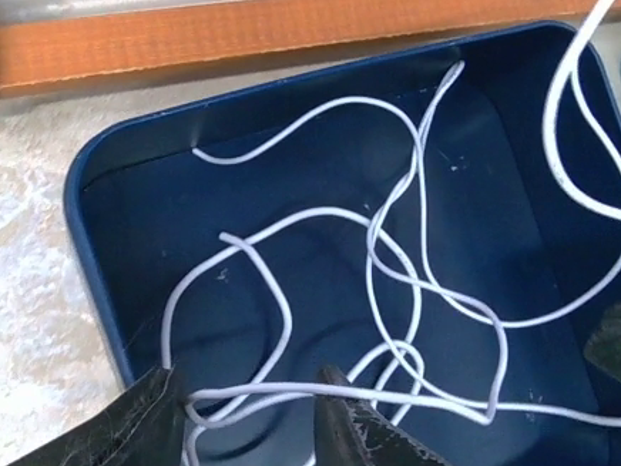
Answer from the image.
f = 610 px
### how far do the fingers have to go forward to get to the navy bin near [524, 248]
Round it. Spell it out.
Ten centimetres

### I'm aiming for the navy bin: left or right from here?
Right

